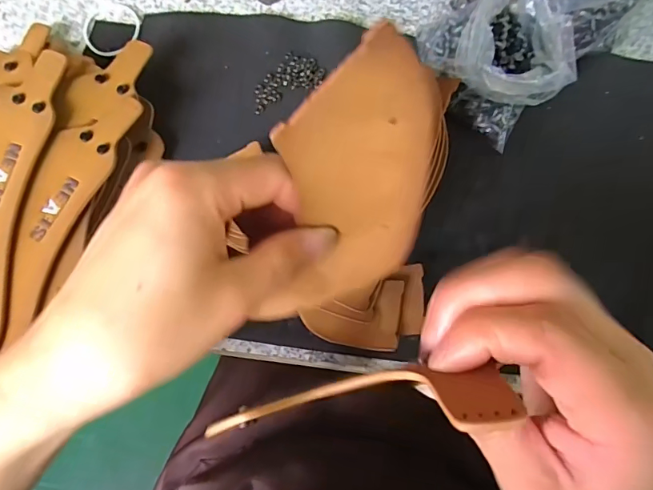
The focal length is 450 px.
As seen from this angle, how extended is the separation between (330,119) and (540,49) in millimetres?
210

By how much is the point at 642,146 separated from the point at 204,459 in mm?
415

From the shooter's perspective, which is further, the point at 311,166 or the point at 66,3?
the point at 66,3

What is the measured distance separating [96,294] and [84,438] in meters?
1.349

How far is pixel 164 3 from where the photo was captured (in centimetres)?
34.8

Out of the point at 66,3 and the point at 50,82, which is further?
the point at 66,3

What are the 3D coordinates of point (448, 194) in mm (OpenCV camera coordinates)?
(80, -33, 296)

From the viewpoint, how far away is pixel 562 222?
28.9 centimetres

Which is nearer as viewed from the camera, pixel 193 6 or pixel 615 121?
pixel 615 121

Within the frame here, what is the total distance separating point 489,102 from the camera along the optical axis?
293 millimetres

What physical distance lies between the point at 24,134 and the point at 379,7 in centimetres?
26.1

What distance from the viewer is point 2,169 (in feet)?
0.914

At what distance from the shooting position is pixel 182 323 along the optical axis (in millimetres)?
141

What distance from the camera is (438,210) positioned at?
0.956 feet

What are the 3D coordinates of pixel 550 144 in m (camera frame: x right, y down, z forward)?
(0.151, -0.068, 0.303)

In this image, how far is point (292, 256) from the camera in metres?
0.171

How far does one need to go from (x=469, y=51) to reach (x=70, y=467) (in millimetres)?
1437

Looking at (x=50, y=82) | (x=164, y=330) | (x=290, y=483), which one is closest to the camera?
(x=164, y=330)

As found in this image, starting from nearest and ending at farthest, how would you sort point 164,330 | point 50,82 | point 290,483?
point 164,330, point 50,82, point 290,483

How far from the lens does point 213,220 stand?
0.147m

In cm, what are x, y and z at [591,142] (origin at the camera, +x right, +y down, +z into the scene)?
(17.7, -6.9, 30.0)

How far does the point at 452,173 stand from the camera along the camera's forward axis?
0.298 m

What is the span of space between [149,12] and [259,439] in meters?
0.361
